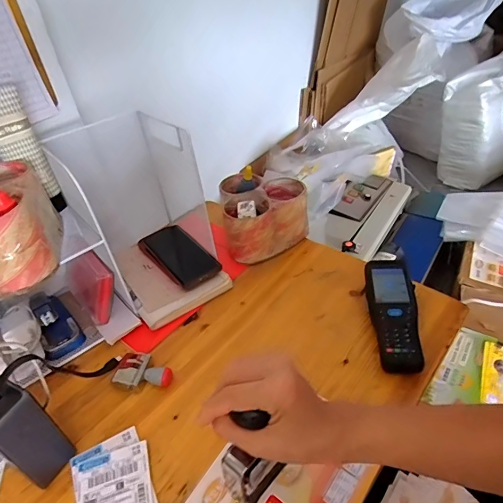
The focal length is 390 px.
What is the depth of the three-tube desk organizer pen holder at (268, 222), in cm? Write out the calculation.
Endpoints: (266, 180), (265, 260)
Physical size ~ 14.5 cm
Size in pixels = sqrt((266 - 265)**2 + (260 - 180)**2) = 80 px
Distance = focal length * physical size / size in pixels = 390 * 14.5 / 80 = 70.7 cm
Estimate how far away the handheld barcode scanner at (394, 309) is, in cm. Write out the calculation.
Endpoints: (385, 260), (402, 374)
Physical size ~ 16.0 cm
Size in pixels = sqrt((402 - 385)**2 + (374 - 260)**2) = 115 px
Distance = focal length * physical size / size in pixels = 390 * 16.0 / 115 = 54.3 cm
